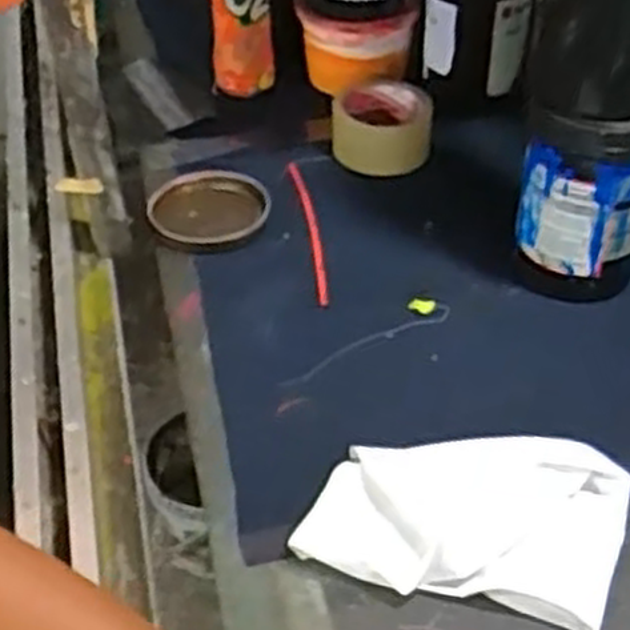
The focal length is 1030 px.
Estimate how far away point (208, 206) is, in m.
0.948
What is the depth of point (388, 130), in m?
1.015
